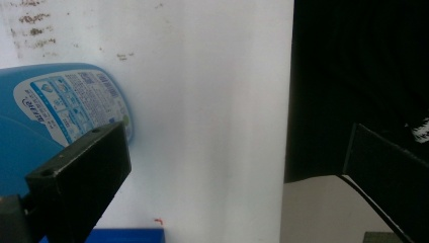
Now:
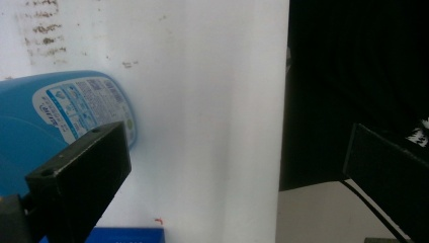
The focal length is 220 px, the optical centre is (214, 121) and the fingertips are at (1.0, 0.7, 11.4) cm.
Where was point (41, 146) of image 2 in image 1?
[25, 145]
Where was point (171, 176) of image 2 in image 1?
[170, 175]
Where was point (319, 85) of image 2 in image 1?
[323, 76]
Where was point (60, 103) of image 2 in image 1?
[46, 97]
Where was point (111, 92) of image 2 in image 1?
[105, 86]
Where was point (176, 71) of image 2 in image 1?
[174, 63]
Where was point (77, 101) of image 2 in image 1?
[67, 95]
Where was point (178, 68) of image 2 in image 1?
[176, 60]
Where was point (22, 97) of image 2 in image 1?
[2, 90]
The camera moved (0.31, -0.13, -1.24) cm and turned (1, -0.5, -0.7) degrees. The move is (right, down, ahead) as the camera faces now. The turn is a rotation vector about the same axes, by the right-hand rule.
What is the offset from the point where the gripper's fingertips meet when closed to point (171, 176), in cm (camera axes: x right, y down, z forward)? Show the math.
Match in image 1: (170, 175)
Lens distortion: small
With the camera's turn undone = (170, 175) rotated by (-1, 0.5, 0.7) degrees = (171, 178)
Parallax in y = 178 - 176 = 2 px, too small to triangulate
Depth by eye ≈ 25.4 cm
Right of the camera = (x - centre x) × depth / focal length = (171 - 214) × 25.4 / 220 = -5.0 cm
Down from the camera = (y - centre y) × depth / focal length = (176 - 121) × 25.4 / 220 = 6.3 cm
From the fingertips = (right, down, depth) - fingertips = (-5.0, 6.3, 25.4) - (1.0, 0.7, 11.4) = (-6.0, 5.6, 14.0) cm
Would closing now pinch that exact spot? no
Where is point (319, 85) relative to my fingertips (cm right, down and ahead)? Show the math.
Match in image 1: (323, 76)
Lens distortion: small
With the camera's turn undone = (323, 76) rotated by (-1, 0.5, 0.7) degrees = (326, 81)
Parallax in x = 326 - 319 = 7 px, too small to triangulate
Depth by eye ≈ 32.2 cm
Right of the camera = (x - centre x) × depth / focal length = (319 - 214) × 32.2 / 220 = 15.4 cm
Down from the camera = (y - centre y) × depth / focal length = (85 - 121) × 32.2 / 220 = -5.3 cm
From the fingertips = (right, down, depth) - fingertips = (15.4, -5.3, 32.2) - (1.0, 0.7, 11.4) = (14.4, -6.0, 20.8) cm
Would closing now pinch that exact spot? no
